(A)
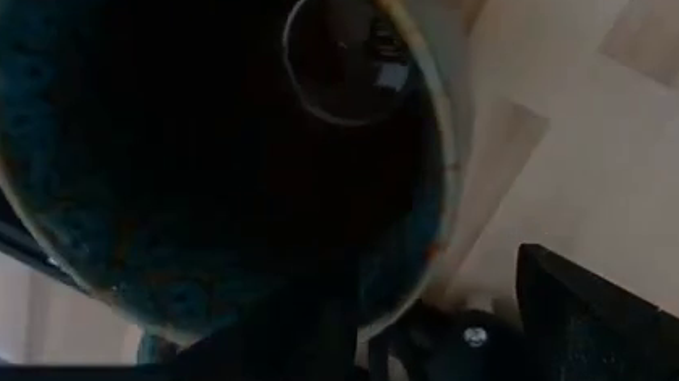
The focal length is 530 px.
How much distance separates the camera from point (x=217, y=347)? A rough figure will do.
roughly 7 cm

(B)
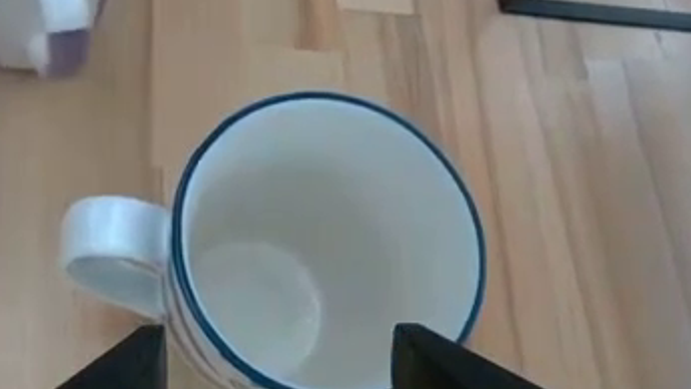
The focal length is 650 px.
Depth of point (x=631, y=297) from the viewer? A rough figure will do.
roughly 33 cm

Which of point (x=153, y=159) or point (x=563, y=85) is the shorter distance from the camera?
point (x=153, y=159)

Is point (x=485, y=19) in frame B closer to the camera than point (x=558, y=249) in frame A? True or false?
false

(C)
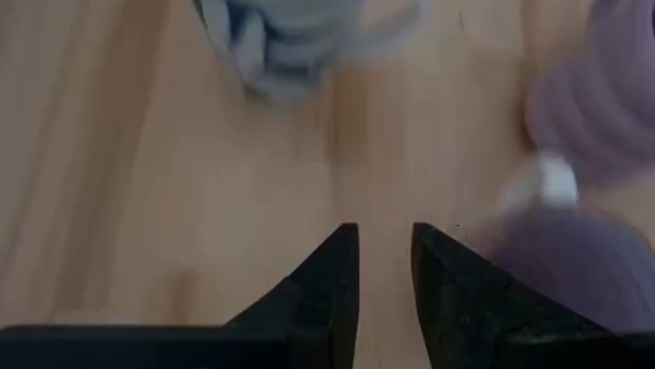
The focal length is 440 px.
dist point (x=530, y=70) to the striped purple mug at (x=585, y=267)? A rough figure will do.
roughly 19 cm

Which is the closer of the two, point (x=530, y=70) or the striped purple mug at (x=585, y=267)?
the striped purple mug at (x=585, y=267)

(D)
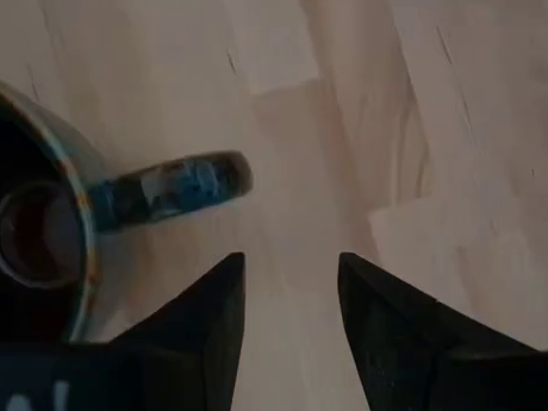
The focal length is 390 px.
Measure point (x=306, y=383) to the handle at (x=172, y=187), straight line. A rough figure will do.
roughly 16 cm

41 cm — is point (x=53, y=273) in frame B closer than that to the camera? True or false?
true

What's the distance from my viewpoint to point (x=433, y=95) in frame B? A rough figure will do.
roughly 34 cm

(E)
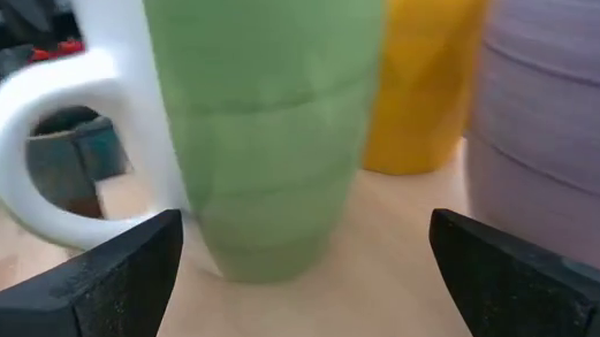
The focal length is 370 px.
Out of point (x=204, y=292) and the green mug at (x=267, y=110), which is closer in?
the green mug at (x=267, y=110)

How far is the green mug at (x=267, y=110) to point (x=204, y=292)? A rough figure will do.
roughly 8 cm

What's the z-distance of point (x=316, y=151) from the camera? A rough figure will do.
roughly 11 cm

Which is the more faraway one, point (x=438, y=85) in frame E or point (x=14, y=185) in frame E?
point (x=438, y=85) in frame E

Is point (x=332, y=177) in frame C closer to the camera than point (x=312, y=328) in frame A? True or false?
false

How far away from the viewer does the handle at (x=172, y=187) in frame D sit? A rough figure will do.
roughly 10 cm

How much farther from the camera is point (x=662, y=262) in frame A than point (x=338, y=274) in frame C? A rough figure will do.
11 cm

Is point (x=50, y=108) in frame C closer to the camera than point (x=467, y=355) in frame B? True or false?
false

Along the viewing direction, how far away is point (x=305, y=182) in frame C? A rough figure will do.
roughly 26 cm

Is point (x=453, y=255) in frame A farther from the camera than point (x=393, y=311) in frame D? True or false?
true

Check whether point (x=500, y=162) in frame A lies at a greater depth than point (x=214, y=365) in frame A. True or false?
true

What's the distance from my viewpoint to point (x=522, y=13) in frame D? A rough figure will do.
roughly 23 cm

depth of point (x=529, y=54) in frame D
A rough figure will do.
roughly 24 cm

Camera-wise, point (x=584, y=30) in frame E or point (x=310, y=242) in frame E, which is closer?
point (x=584, y=30) in frame E

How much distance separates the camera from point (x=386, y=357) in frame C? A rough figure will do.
roughly 23 cm

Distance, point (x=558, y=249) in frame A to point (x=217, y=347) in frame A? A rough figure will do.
roughly 17 cm

